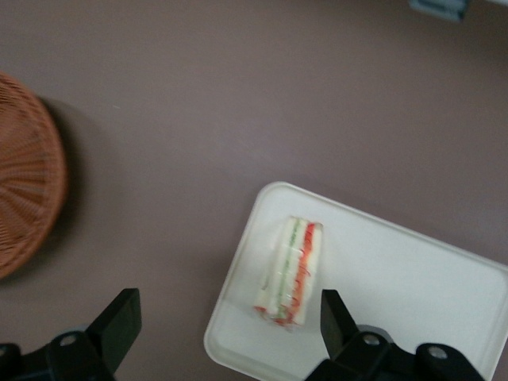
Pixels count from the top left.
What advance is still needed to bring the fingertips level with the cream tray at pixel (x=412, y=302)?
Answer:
About 23.3 cm
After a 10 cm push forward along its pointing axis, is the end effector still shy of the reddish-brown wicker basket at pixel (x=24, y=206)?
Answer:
Yes
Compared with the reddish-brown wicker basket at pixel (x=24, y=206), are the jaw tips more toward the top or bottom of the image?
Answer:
Bottom
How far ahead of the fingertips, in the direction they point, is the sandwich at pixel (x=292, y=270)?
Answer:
About 19.1 cm
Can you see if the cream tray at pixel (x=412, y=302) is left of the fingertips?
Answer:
No
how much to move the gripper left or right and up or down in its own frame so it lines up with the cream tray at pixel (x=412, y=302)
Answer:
Right 22.6 cm, down 13.6 cm
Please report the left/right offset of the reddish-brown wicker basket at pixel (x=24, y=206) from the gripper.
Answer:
Left 31.1 cm
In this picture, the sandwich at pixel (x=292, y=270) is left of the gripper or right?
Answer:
Right
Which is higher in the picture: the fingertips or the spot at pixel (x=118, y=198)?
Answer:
The spot at pixel (x=118, y=198)
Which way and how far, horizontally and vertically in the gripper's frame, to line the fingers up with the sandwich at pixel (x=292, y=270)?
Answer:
Right 5.6 cm, down 7.0 cm
